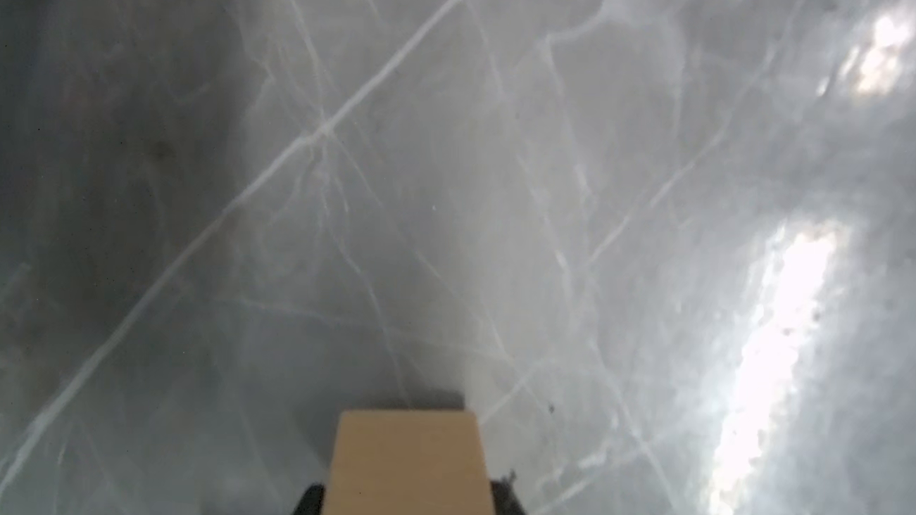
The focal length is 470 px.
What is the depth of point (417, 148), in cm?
9.8
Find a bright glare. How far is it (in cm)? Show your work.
Pixel: (794, 278)
Edge pixels: (739, 364), (793, 380)
Span in pixels = √((793 − 739)² + (380 − 364)²) = 56 px
Actual span ≈ 1.1 cm
Distance = focal length × actual span / span in pixels = 470 × 1.1 / 56 = 9.2 cm
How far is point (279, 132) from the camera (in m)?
0.102
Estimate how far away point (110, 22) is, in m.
0.104
